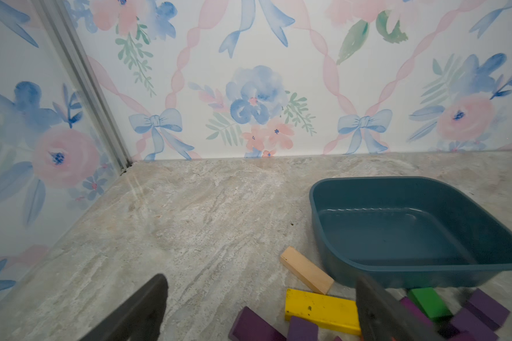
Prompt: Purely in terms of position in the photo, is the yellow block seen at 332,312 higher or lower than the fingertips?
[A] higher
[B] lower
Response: [B]

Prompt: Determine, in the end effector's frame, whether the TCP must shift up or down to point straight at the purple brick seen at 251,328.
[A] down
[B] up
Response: [A]

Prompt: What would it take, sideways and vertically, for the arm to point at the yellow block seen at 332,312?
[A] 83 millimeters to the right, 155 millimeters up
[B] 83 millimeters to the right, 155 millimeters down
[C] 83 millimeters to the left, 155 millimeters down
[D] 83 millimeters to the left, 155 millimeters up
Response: [B]

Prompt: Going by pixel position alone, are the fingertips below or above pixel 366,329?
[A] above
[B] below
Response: [A]

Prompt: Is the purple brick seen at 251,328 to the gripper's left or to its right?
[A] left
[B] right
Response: [A]

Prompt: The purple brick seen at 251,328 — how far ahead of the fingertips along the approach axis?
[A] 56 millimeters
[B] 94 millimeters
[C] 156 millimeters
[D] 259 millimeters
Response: [A]

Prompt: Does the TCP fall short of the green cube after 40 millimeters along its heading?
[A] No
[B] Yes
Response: [B]

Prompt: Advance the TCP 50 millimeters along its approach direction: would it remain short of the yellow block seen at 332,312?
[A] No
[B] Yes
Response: [B]

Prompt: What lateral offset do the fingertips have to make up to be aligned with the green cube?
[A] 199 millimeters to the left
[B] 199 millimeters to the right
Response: [B]

